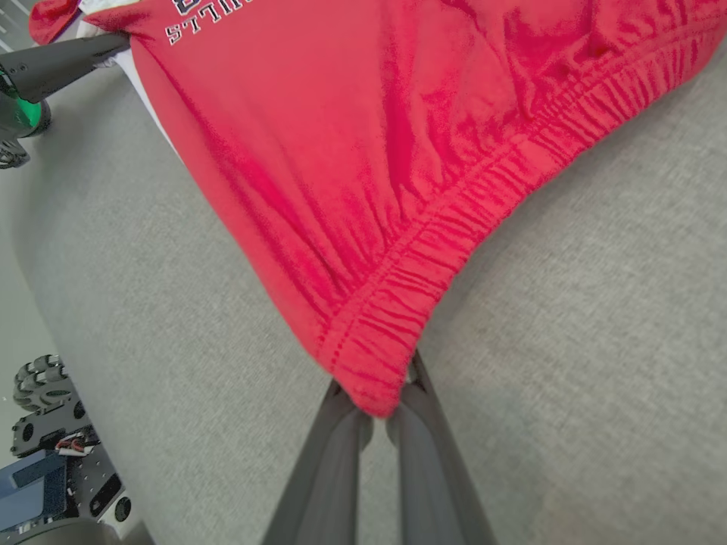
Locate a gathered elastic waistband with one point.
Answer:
(464,227)

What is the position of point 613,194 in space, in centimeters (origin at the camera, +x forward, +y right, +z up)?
(14.3, 9.6, 3.0)

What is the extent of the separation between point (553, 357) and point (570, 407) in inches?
0.66

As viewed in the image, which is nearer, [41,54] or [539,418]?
[539,418]

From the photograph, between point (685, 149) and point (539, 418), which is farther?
point (685, 149)

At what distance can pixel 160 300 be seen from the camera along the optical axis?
18.8cm

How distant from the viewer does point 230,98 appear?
204mm

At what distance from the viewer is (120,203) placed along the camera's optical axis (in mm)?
233

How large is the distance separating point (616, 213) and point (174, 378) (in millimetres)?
197

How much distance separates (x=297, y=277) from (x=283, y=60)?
116mm

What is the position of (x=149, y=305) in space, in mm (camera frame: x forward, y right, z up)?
(189, -108, -17)

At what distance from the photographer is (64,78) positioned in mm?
273

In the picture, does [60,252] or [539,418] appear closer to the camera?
[539,418]

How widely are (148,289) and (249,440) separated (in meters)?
0.099

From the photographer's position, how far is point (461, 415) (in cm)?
12.4

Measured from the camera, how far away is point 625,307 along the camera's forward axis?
0.123 meters

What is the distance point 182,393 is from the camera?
0.539 feet

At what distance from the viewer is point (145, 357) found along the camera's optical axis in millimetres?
178
